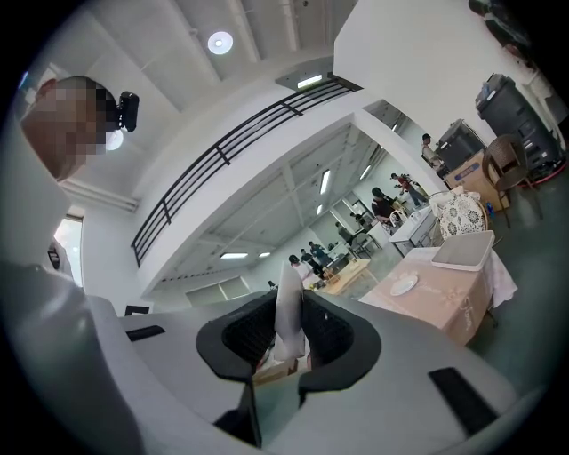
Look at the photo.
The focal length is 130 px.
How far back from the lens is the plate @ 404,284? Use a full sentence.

The distance from the camera to the plate @ 404,284 is 58.6 cm.

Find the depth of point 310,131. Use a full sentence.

Looking through the camera, point 310,131 is about 166.5 cm away.

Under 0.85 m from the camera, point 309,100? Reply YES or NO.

NO

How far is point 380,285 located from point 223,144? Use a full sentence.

Point 380,285 and point 223,144 sit about 288.3 cm from each other.

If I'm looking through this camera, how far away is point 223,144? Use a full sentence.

Relative to the camera, point 223,144 sits at a depth of 204.2 cm.

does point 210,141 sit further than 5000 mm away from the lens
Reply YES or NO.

NO

